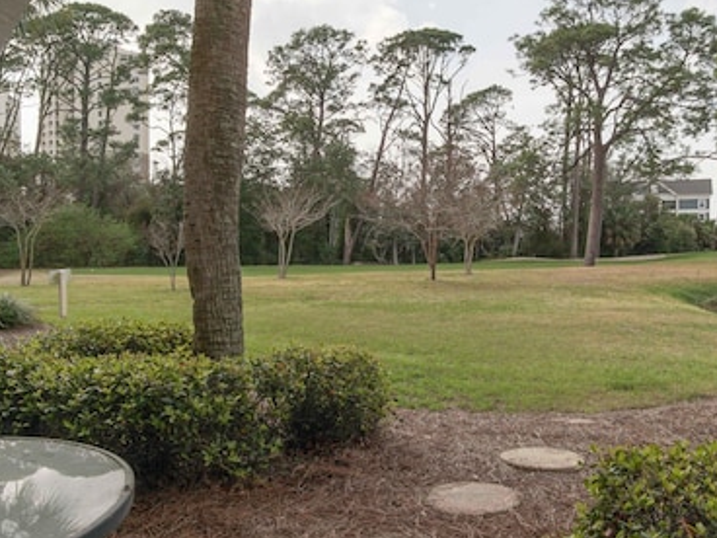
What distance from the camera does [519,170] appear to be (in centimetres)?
2740

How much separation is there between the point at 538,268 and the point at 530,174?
7.16 meters

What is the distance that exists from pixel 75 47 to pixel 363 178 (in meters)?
14.8

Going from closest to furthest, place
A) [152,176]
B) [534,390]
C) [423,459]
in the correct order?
[423,459], [534,390], [152,176]

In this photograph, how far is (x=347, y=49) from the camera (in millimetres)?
30826

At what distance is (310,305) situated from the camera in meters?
12.5

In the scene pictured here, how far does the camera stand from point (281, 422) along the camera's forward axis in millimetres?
3015

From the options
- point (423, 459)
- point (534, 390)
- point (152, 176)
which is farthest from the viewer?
point (152, 176)

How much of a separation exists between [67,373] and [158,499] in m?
0.71

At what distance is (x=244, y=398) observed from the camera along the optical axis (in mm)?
2813

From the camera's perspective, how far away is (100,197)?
104 feet

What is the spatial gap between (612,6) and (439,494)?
2485 centimetres

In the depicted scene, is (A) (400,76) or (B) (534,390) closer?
(B) (534,390)

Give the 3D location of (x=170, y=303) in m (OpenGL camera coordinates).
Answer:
(-3.69, -0.69, -12.71)

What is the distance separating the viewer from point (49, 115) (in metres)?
32.5

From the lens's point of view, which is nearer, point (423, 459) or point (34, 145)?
point (423, 459)

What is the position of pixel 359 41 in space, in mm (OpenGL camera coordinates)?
(157, 11321, -30842)

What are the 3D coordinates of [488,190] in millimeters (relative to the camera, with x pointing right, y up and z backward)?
(4135, 2495, -19008)

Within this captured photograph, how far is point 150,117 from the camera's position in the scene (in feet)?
105

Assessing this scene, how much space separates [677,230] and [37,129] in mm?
34095

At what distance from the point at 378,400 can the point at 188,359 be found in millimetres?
1045

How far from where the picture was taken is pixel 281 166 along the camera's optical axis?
1222 inches
